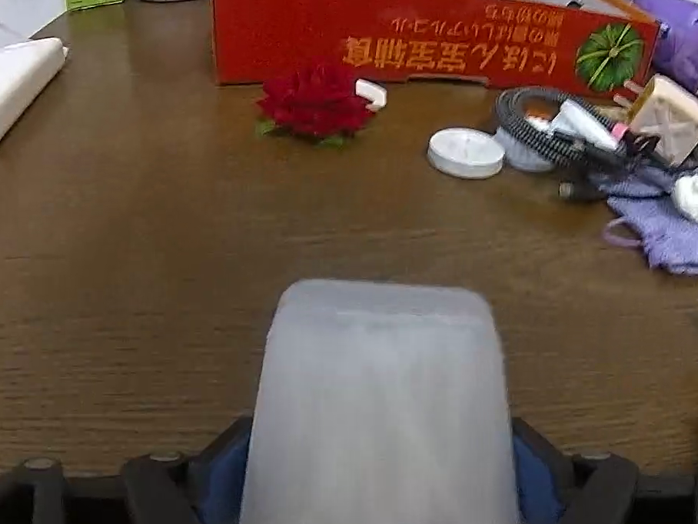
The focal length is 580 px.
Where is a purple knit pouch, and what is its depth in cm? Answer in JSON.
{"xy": [678, 246], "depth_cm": 24.9}
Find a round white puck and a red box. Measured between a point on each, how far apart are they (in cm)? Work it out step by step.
Round white puck: at (460, 152), depth ≈ 29.1 cm
Red box: at (387, 13), depth ≈ 34.1 cm
Offset across the image ≈ 11.3 cm
Depth offset = 34.1 − 29.1 = 5.0 cm
Straight-line distance = √(offset across the image² + depth offset²) = √(11.3² + 5.0²) = 12.4 cm
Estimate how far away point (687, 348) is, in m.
0.209
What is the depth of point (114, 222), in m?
0.243
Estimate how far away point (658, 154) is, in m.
0.303
